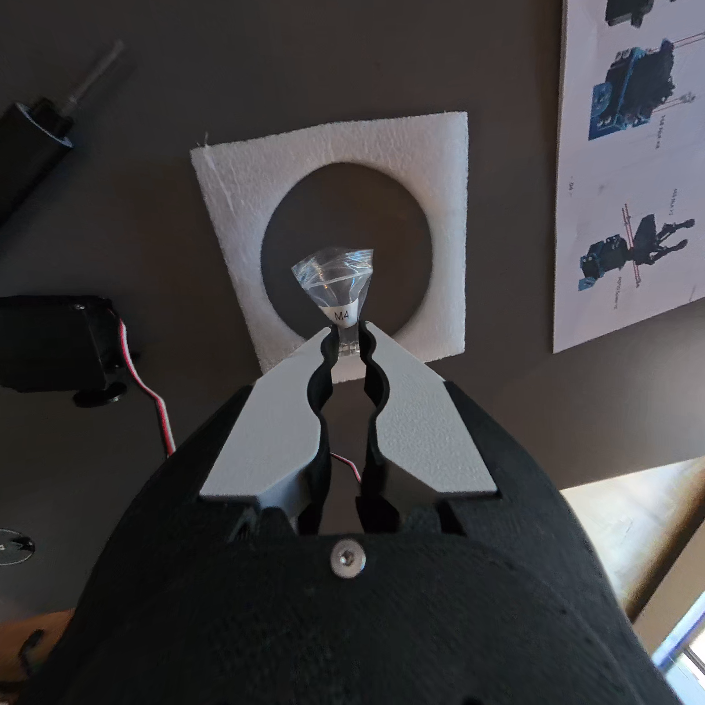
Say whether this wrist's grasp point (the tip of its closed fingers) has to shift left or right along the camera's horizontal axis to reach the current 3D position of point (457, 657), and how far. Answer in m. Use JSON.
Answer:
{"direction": "right", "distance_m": 0.016}

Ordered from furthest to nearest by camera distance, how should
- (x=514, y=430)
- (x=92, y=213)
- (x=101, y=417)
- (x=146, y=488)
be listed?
(x=514, y=430) → (x=101, y=417) → (x=92, y=213) → (x=146, y=488)

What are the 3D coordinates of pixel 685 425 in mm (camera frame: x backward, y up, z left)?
(-276, -68, -311)

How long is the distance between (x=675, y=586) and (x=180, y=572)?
4.830 m

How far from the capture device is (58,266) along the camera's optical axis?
0.131 meters

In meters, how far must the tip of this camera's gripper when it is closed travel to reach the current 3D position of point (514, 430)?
0.170

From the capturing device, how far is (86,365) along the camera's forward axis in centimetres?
13.2

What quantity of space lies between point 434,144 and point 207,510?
0.155m

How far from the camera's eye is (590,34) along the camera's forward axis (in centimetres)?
13.2

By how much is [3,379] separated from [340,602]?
0.172 meters

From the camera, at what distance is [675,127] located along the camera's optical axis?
157mm

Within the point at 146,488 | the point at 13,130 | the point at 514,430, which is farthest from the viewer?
the point at 514,430

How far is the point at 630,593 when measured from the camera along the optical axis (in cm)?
318.4

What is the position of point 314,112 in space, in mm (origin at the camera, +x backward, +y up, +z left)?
(-126, 102, 16)

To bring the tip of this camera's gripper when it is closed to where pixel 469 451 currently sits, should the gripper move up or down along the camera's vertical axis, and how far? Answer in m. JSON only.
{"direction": "down", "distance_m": 0.038}

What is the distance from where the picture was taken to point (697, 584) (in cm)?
269.7

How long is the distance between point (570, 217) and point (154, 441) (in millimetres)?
274

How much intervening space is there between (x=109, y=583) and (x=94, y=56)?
0.543 feet

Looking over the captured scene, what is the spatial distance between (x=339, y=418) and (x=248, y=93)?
170mm

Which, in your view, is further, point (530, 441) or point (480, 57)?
point (530, 441)

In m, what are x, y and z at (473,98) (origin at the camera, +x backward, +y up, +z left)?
(-0.136, 0.116, -0.056)

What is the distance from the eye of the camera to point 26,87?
0.107 m

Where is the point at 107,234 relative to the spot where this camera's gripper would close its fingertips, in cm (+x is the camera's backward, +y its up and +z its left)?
(2.4, 3.9, 10.6)

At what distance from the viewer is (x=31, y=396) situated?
0.151 meters

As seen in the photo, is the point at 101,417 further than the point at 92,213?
Yes

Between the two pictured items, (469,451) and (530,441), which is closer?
(469,451)

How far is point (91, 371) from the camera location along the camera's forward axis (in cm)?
13.3
